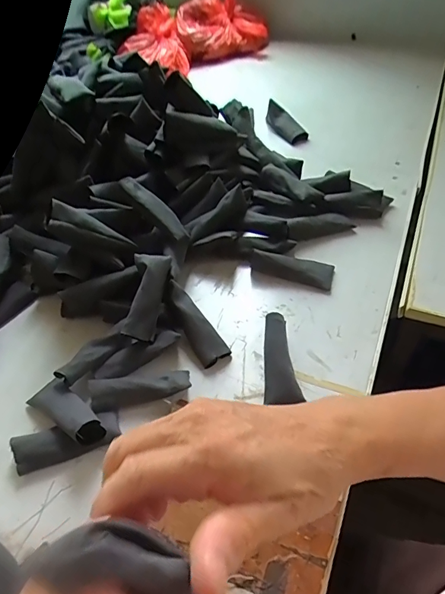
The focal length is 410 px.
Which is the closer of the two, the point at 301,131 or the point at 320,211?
the point at 320,211

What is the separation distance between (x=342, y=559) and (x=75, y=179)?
570 mm

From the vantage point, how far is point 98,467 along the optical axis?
38.4 cm

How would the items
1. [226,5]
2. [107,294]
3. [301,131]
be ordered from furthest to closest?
[226,5], [301,131], [107,294]

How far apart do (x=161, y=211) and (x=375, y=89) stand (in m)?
0.53

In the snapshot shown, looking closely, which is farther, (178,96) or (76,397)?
(178,96)

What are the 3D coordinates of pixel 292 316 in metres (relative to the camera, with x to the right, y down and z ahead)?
(0.086, 0.024, 0.509)

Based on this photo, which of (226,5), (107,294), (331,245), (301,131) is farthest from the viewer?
(226,5)

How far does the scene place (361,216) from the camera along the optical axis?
609 millimetres

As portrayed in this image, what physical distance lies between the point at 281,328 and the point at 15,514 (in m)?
0.32

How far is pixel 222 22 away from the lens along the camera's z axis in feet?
3.51

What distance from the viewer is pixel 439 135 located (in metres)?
0.73

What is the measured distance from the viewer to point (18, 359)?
0.48m

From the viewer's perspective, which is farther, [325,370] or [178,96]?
[178,96]

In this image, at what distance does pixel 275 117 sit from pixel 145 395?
612 millimetres

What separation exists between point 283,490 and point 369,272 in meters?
0.43

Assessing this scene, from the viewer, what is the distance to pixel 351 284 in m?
0.54

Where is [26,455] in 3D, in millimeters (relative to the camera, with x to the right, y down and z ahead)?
(-190, 154, 381)

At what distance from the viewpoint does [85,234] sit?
0.48 metres

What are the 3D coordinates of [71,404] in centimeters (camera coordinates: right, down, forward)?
(-15.3, 10.9, 40.4)

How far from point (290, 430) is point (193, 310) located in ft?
0.98

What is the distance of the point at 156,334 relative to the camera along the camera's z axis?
1.521ft

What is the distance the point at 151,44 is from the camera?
1.00m
